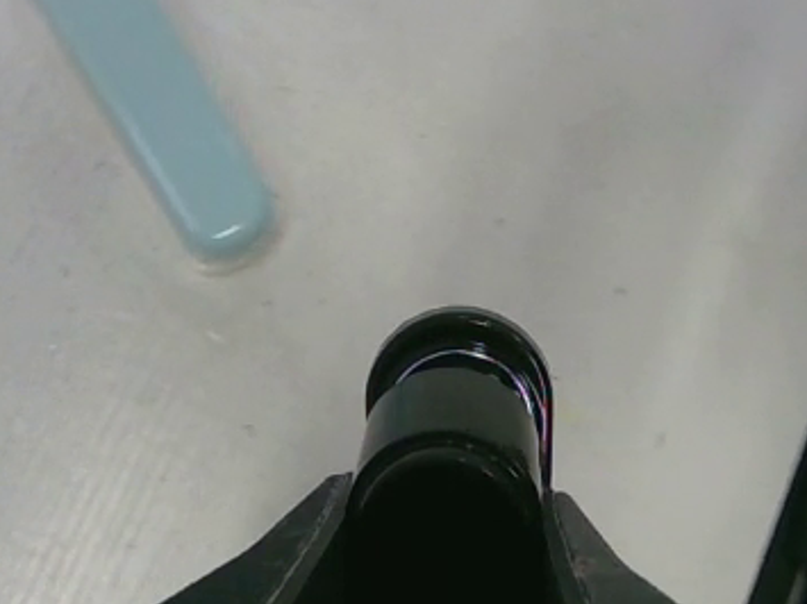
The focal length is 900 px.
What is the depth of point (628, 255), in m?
0.340
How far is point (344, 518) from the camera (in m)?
0.126
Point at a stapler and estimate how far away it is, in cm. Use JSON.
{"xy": [144, 85], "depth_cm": 25.4}
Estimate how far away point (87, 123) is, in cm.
29.2
